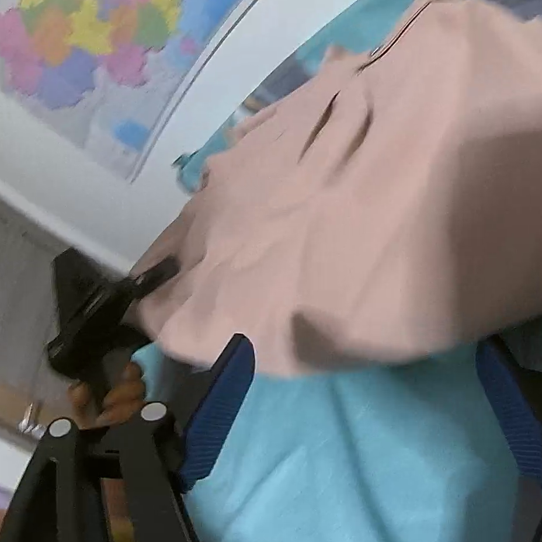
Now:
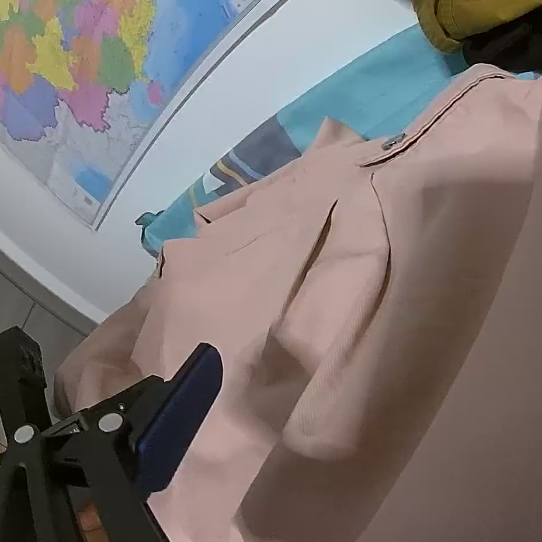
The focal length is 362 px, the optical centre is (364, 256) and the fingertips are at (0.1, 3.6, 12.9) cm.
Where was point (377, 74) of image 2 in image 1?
[373, 11]
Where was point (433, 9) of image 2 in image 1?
out of view
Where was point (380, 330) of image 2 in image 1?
[365, 151]
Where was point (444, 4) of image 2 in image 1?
out of view
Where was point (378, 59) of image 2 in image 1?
[373, 0]
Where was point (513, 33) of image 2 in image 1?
out of view
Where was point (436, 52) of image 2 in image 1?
out of view
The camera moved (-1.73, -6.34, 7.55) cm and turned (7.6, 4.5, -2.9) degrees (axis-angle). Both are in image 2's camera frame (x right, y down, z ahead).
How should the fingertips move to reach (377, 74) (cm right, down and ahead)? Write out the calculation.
Match in image 1: (373, 11)
Lens distortion: too large to triangulate
Estimated depth ≈ 29.7 cm
Right of the camera ≈ 1.2 cm
Down from the camera ≈ -16.4 cm
Offset = (right, down, depth) − fingertips = (1.2, -16.4, 29.7) − (0.1, 3.6, 12.9) = (1.1, -20.0, 16.8) cm
Is that point where the fingertips would close? no
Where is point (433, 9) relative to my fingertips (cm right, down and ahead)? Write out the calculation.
Match in image 1: out of view, so can't triangulate
Estimated depth ≈ 18.3 cm
Right of the camera ≈ 4.3 cm
Down from the camera ≈ -15.3 cm
Offset = (right, down, depth) − fingertips = (4.3, -15.3, 18.3) − (0.1, 3.6, 12.9) = (4.2, -18.9, 5.4) cm
Is that point where the fingertips would close? no
